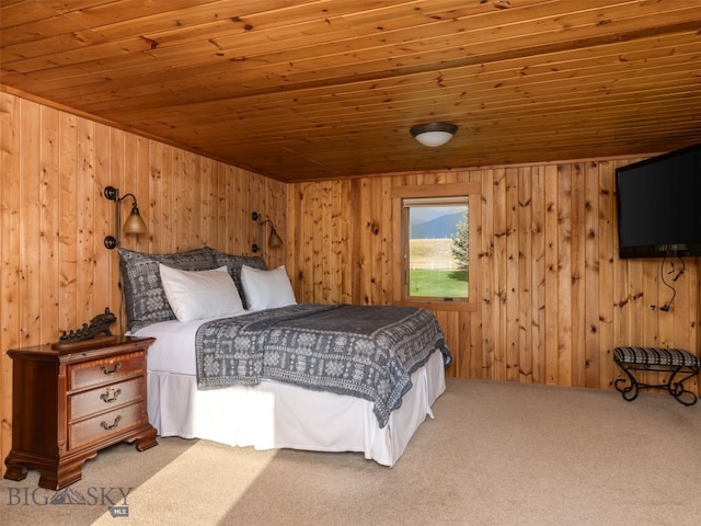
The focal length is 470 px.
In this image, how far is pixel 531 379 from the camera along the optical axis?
4.62 meters

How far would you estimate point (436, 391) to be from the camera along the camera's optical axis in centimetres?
399

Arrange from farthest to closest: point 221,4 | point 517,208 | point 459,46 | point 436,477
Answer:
point 517,208
point 436,477
point 459,46
point 221,4

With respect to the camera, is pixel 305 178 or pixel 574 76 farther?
pixel 305 178

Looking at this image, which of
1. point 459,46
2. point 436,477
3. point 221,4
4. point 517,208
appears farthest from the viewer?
point 517,208

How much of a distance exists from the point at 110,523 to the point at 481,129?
3282 mm

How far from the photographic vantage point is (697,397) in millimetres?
4098

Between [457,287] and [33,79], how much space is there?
13.3ft

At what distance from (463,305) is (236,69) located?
3.34 metres

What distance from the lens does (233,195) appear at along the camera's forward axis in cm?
461

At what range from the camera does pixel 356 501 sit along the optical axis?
2.28 meters

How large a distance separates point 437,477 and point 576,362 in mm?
2603

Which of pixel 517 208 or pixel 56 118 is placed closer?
pixel 56 118

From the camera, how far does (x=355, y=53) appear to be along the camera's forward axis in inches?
86.0

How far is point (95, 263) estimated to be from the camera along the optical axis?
124 inches

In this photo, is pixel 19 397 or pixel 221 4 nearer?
pixel 221 4

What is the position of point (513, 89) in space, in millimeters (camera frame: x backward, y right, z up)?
(-2662, 924, 986)

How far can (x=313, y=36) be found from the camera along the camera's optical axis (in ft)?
6.66

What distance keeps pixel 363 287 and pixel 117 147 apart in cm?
286

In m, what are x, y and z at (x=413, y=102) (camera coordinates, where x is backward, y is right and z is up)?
(-2.88, 0.39, 0.99)

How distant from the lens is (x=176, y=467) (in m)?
2.66

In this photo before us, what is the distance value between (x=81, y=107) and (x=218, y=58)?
1255 millimetres

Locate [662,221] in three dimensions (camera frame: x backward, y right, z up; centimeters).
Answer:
(-367, 244, 32)
